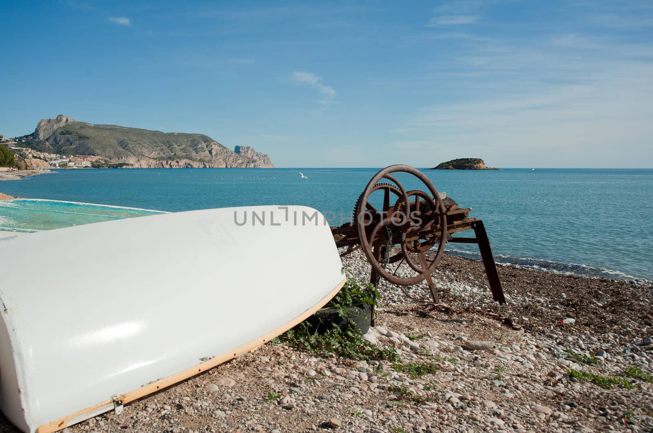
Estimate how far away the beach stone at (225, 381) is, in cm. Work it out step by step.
Endpoints: (216, 380), (235, 383)
Actual span ≈ 17.9 cm
Span in pixels = √((235 − 216)² + (383 − 380)²) = 19 px
Focal length ≈ 430 px
Distance from the camera = focal length × actual span ÷ span in pixels = 430 × 17.9 ÷ 19 = 405.1 cm
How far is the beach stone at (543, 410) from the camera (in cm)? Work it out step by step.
Endpoints: (531, 408), (551, 410)
Actual span ≈ 18.6 cm
Span in pixels = √((551 − 531)² + (410 − 408)²) = 20 px
Distance from the camera = focal length × actual span ÷ span in pixels = 430 × 18.6 ÷ 20 = 399.9 cm
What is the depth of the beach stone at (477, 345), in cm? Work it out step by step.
Endpoints: (463, 344), (494, 344)
Actual span ≈ 41.0 cm
Span in pixels = 494 − 463 = 31 px
Distance from the camera = focal length × actual span ÷ span in pixels = 430 × 41.0 ÷ 31 = 568.7 cm
